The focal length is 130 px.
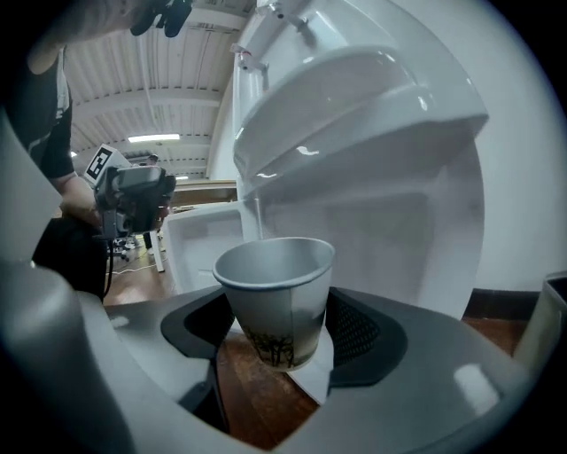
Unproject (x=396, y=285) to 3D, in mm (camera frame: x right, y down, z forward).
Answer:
(227, 125, 205)

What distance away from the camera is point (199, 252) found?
0.337 meters

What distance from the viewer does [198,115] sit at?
7.440 feet

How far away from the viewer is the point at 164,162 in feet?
11.070

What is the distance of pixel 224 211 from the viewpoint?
0.270 m

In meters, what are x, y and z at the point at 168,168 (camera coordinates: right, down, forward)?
(-3.988, -1.912, 3.679)

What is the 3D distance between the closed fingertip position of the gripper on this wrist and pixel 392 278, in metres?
0.258

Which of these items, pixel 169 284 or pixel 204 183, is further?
pixel 204 183

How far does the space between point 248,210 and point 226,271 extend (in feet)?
0.626

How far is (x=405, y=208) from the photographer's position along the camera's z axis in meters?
0.189

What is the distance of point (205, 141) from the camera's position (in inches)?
122.32

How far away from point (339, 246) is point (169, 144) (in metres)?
4.272

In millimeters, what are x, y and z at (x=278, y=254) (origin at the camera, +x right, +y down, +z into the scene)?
(-3, 25, 100)

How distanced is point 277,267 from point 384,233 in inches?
9.46

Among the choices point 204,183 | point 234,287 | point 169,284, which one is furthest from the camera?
point 204,183

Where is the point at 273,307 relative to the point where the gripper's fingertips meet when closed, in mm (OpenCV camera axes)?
(3, -17, -54)

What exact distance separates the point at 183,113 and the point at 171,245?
351.8 cm

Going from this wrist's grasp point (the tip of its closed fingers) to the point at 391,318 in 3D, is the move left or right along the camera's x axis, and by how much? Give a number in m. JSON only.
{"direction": "right", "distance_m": 0.053}

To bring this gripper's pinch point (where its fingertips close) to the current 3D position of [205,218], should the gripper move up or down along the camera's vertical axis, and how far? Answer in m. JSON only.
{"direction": "up", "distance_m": 0.063}

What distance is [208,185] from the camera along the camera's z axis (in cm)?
113.4

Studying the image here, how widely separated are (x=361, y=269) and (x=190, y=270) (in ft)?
1.542

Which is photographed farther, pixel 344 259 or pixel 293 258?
pixel 344 259

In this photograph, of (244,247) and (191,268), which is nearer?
(244,247)

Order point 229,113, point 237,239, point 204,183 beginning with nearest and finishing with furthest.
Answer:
point 237,239, point 204,183, point 229,113

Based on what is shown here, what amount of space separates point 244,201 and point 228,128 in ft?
7.470

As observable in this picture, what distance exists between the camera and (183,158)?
11.860 feet

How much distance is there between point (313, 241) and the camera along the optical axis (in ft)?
0.297
